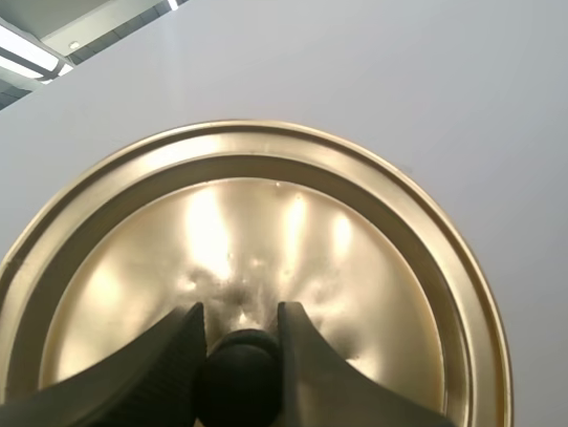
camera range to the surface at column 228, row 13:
35.4cm
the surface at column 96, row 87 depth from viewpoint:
33.5cm
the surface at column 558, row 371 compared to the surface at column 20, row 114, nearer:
the surface at column 558, row 371
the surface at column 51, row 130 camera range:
32.3cm
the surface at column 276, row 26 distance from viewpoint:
34.8cm
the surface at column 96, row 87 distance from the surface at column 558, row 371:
39.7cm
